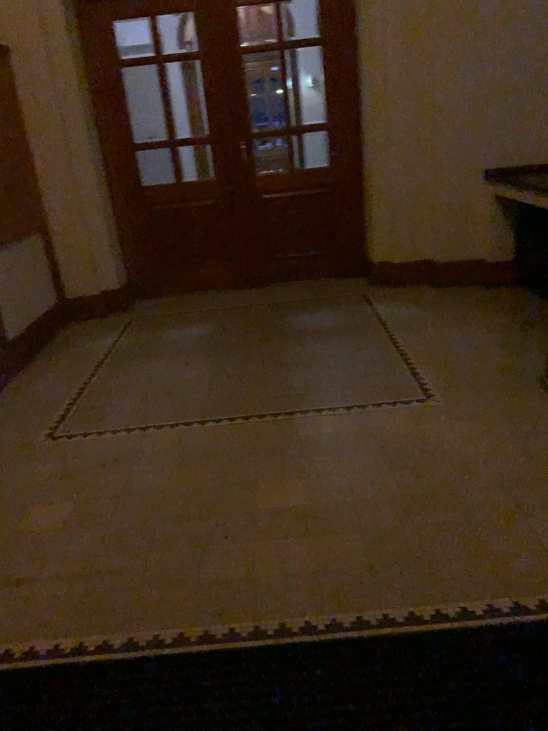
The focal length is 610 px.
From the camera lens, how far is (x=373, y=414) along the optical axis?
319 centimetres

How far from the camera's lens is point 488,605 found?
1876mm

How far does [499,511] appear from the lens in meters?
2.32

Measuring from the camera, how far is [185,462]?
114 inches

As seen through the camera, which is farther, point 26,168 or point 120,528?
point 26,168

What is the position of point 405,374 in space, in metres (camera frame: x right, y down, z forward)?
(0.79, 0.10, 3.63)

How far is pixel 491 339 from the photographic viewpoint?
3996mm

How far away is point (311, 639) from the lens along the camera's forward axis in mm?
1819

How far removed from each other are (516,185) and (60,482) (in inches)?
154

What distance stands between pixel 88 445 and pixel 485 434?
199 cm

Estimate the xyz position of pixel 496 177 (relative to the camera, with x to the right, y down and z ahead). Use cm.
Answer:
(178, -144, 485)

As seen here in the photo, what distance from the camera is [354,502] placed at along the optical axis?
2471mm

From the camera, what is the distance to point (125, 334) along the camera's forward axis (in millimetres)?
4980

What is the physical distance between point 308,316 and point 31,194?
2361 millimetres

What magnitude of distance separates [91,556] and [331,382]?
5.85 feet

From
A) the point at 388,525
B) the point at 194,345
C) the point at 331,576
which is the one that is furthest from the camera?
the point at 194,345

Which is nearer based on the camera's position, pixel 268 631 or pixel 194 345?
pixel 268 631

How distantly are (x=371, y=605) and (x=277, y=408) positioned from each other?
1550 millimetres

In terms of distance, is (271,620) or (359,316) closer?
(271,620)

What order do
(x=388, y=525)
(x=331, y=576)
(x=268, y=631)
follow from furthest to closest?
(x=388, y=525)
(x=331, y=576)
(x=268, y=631)

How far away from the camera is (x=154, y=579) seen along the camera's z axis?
2143 millimetres

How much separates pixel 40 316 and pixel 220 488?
2.76 metres

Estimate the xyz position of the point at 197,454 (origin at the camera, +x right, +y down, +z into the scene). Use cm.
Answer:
(-37, 47, 297)
